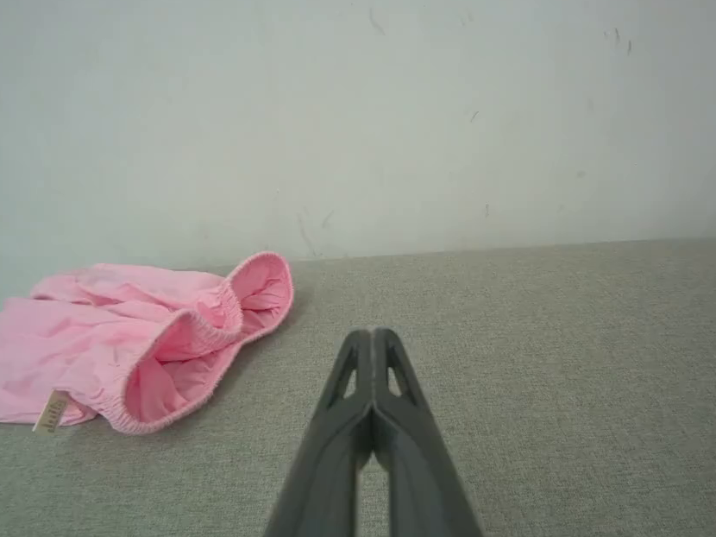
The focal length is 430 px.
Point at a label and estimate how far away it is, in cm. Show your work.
Location: (46, 426)
Edge pixels: (41, 433), (63, 391)
Span in the image = sqrt((63 - 41)^2 + (433 - 391)^2) = 47 px
Actual span ≈ 2.8 cm
Distance = focal length * actual span / span in the image = 430 * 2.8 / 47 = 25.6 cm
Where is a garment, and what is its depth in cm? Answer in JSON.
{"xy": [122, 335], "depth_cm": 31.9}
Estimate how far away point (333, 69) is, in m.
0.501
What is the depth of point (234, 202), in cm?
59.8
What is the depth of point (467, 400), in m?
0.286
